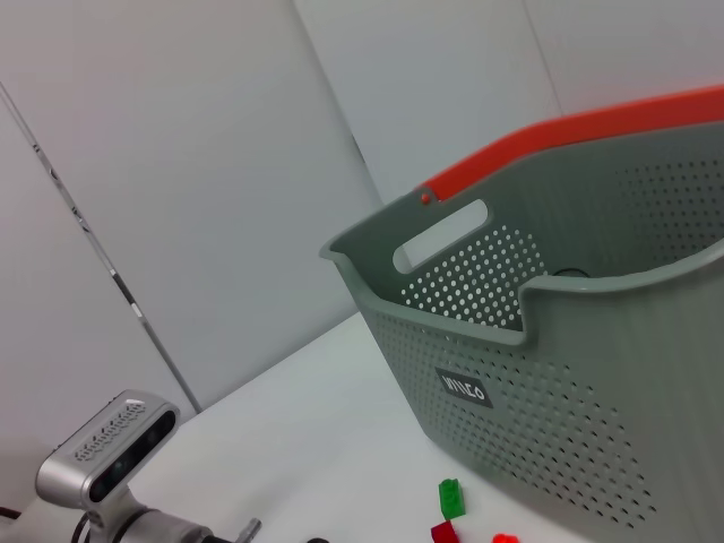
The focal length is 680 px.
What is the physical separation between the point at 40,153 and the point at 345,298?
1.439 ft

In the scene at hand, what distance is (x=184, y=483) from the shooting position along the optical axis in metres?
0.750

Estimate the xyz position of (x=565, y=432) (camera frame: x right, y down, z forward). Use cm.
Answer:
(10.6, 8.6, 37.4)

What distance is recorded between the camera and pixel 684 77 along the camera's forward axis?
51.8cm

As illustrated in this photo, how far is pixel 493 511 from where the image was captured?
0.491 m

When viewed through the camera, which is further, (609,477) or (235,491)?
(235,491)

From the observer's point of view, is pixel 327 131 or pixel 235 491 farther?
pixel 327 131

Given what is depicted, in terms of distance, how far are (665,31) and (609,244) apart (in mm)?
192

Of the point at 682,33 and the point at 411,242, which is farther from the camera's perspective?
the point at 411,242

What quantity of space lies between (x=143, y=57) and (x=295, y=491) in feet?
1.839

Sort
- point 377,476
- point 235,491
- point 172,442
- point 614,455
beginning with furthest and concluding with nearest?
point 172,442, point 235,491, point 377,476, point 614,455

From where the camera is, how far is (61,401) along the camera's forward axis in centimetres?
86.5

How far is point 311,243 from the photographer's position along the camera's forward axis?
38.43 inches

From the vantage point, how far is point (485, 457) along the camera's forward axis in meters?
0.480

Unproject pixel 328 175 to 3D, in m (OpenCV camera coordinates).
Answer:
(-0.058, -0.140, 0.975)

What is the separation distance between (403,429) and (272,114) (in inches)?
19.28

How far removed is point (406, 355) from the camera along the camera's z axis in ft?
1.694

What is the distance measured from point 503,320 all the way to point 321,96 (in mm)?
460

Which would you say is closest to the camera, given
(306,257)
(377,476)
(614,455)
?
(614,455)

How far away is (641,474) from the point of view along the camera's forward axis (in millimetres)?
341

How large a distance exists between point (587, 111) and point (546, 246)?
131 millimetres

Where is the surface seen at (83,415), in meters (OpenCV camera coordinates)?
(-0.363, 0.180, 0.877)

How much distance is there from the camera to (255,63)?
91.5 centimetres
